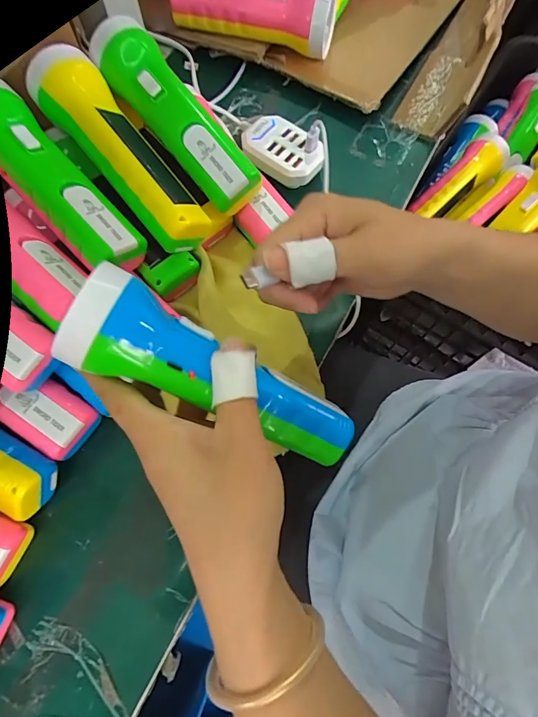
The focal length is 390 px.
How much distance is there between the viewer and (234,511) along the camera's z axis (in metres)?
0.170

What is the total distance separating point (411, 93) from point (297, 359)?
32.5 cm

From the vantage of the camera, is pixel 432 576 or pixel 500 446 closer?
pixel 500 446

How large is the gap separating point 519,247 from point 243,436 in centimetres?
23.8

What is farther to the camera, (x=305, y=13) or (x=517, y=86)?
(x=517, y=86)

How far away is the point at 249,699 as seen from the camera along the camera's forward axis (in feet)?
0.551

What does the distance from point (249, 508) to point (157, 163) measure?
263 mm

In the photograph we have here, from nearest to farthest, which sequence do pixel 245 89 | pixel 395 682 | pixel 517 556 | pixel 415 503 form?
pixel 517 556 < pixel 395 682 < pixel 415 503 < pixel 245 89

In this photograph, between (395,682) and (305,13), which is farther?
(305,13)

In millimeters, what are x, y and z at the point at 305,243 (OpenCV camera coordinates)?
(18, -57, 194)

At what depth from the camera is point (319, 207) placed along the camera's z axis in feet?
0.669

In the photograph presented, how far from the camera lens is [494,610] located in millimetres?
202

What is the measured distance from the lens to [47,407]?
0.855 ft

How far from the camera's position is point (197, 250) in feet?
1.027

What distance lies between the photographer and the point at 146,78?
29.5 centimetres

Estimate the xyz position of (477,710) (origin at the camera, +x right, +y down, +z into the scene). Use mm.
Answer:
(94, 159, 177)

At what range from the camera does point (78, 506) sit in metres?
0.272

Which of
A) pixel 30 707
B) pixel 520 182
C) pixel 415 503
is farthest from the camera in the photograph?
pixel 520 182

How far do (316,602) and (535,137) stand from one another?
2.155 feet

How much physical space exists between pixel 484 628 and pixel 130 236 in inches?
12.24

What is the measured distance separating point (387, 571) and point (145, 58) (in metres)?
0.449

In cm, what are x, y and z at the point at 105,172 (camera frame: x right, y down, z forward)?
(-11.9, -13.6, 28.5)

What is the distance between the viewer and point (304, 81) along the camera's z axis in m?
0.400
